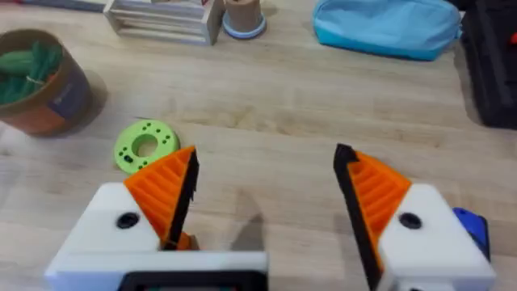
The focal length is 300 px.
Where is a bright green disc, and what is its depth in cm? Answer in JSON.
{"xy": [148, 130], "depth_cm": 43.8}
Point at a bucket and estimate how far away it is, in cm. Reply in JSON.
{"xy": [44, 114], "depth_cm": 40.3}
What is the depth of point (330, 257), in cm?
37.8
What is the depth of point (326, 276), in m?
0.368
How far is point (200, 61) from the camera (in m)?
0.522
